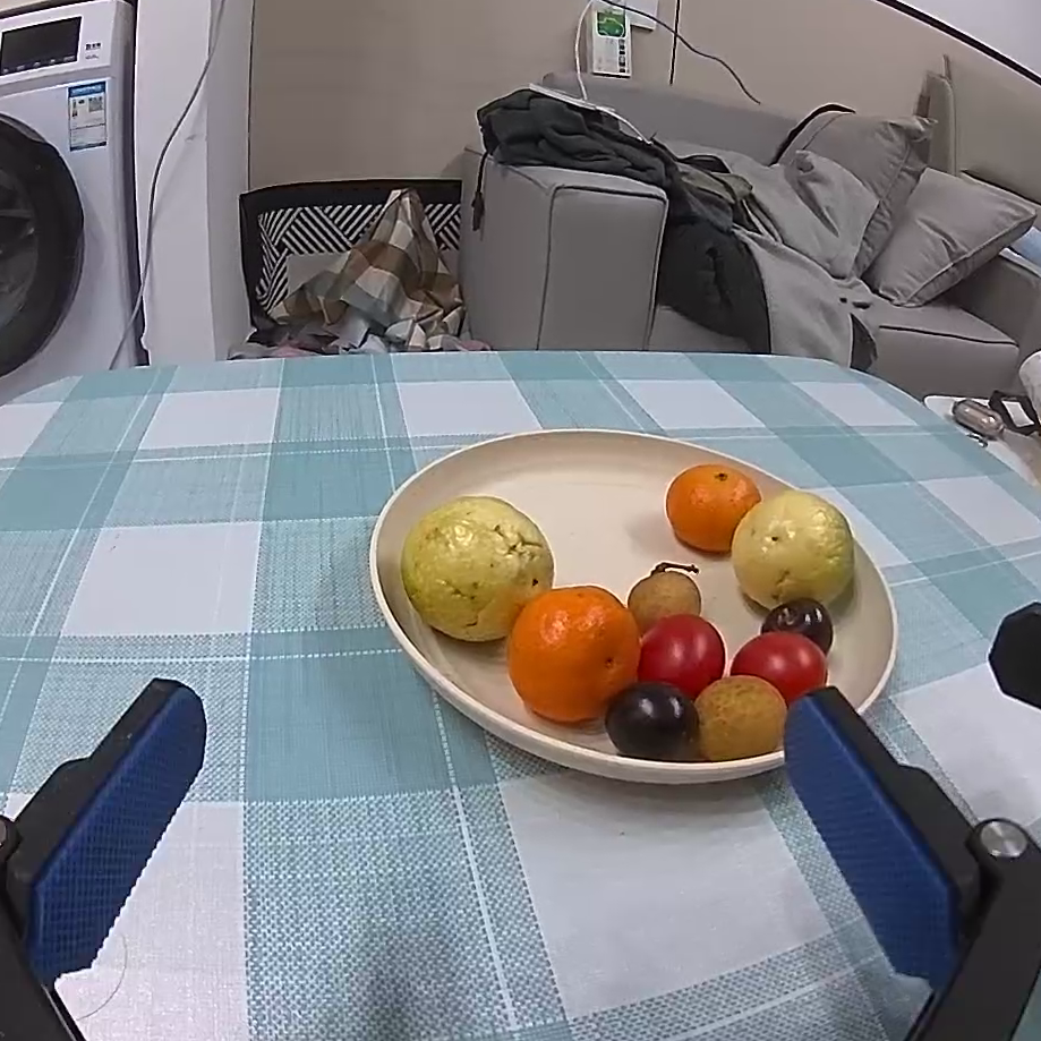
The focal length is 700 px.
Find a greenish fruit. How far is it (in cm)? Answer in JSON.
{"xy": [477, 559], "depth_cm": 20.8}
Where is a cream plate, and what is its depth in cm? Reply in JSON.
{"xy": [590, 487], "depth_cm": 32.2}
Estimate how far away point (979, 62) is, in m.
1.523
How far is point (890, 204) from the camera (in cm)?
121.7
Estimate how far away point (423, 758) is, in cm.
19.5
